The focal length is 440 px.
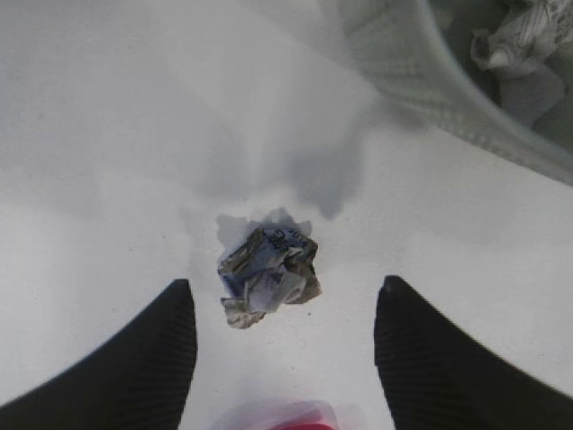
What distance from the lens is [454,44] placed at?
5.87 inches

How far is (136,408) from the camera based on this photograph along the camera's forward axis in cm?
7.8

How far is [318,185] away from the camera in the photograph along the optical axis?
16.0cm

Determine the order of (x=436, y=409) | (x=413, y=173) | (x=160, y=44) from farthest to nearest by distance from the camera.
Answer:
(x=413, y=173) > (x=160, y=44) > (x=436, y=409)

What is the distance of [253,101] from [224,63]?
0.051 feet

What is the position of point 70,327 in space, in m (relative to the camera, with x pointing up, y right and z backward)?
(-0.040, -0.078, -0.163)

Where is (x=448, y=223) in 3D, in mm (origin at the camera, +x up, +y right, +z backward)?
(-3, 62, -169)

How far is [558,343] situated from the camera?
0.187 m

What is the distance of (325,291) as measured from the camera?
170 millimetres

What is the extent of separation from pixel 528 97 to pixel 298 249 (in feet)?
0.310

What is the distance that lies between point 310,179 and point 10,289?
112mm

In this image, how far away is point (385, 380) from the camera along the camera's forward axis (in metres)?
0.115

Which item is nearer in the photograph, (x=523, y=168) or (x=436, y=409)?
(x=436, y=409)

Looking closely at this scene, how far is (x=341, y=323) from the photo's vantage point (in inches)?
6.87

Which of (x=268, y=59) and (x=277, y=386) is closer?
(x=268, y=59)

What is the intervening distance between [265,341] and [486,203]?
0.099 meters

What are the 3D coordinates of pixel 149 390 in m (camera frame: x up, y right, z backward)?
(-0.033, -0.026, -0.085)

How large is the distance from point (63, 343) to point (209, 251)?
0.204ft

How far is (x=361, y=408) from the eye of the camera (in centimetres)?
18.5

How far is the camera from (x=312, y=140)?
0.510ft

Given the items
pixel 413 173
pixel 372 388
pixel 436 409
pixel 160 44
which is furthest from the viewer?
pixel 372 388

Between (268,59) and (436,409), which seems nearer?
(436,409)

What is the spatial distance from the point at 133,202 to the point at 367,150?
0.084 m
